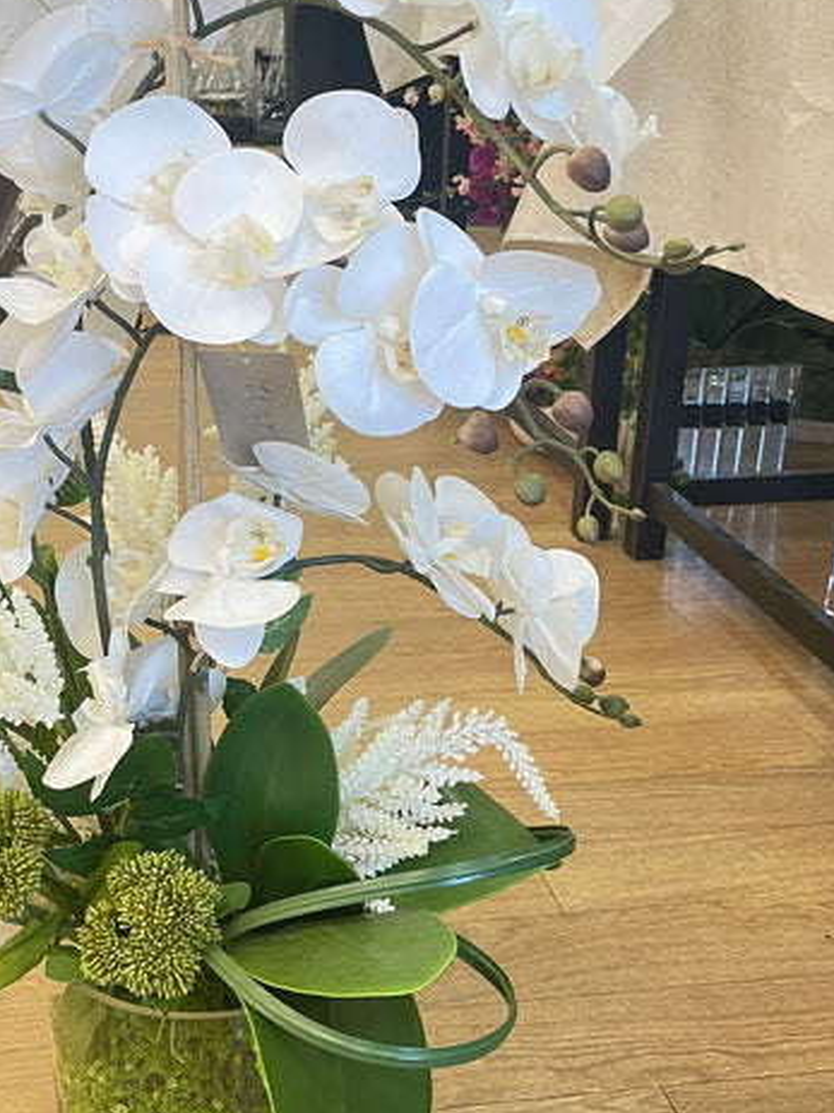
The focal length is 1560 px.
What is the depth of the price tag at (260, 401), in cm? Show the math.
Edge pixels: (217, 350), (250, 467)
Actual size ≈ 5.4 cm
Size in pixels = √((250 − 217)² + (467 − 350)²) = 122 px
Depth = focal length × actual size / size in pixels = 1560 × 5.4 / 122 = 69.0 cm
